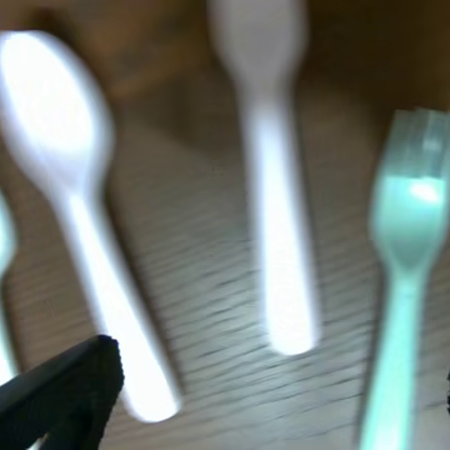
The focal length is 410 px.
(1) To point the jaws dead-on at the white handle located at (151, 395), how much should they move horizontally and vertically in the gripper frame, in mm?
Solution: Go 59 mm left and 74 mm down.
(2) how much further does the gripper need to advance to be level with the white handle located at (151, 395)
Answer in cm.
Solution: Around 6.0 cm forward.
